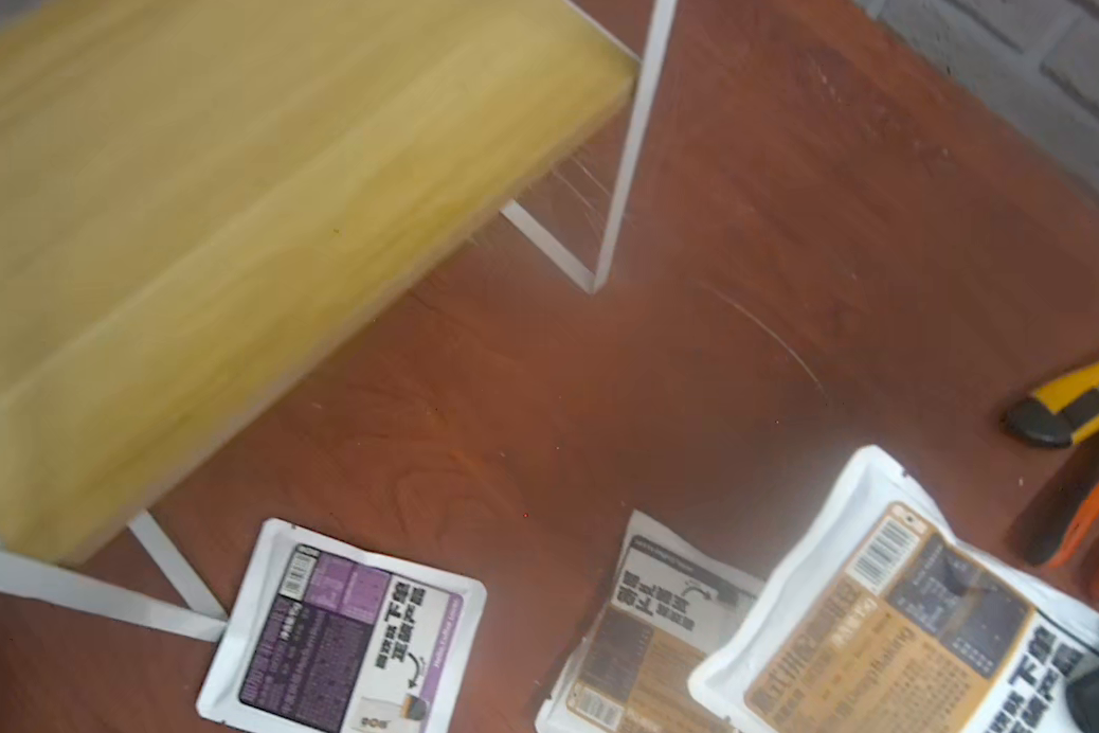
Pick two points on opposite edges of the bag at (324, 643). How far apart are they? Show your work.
Actual span ≈ 12.2 cm
Edge pixels: (231, 613), (458, 687)
Apparent span = sqrt((458 - 231)^2 + (687 - 613)^2) = 239 px
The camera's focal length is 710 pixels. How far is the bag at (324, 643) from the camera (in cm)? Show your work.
Depth = focal length * actual span / apparent span = 710 * 12.2 / 239 = 36.2 cm
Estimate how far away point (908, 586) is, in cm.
23.4
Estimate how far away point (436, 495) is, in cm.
40.3
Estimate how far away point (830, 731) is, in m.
0.230
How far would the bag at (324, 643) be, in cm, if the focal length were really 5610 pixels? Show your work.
Depth = focal length * actual span / apparent span = 5610 * 12.2 / 239 = 286.4 cm
